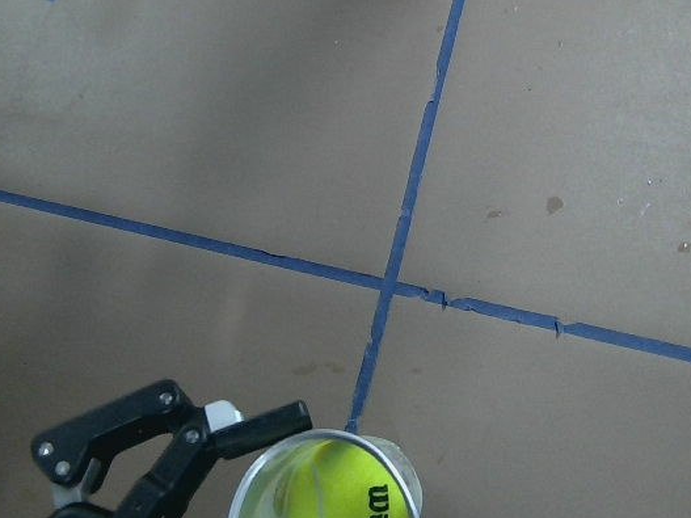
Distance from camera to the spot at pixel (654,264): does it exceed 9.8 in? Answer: Yes
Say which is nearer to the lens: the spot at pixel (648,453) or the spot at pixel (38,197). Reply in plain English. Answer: Looks like the spot at pixel (648,453).
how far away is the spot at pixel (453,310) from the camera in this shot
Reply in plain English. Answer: Maybe 18.1 in.
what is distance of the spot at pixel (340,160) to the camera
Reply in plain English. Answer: Looks like 19.9 in.
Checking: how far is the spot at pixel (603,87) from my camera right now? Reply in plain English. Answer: That's 19.4 in.
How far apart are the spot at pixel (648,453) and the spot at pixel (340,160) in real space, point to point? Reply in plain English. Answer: They're about 12.3 in apart.
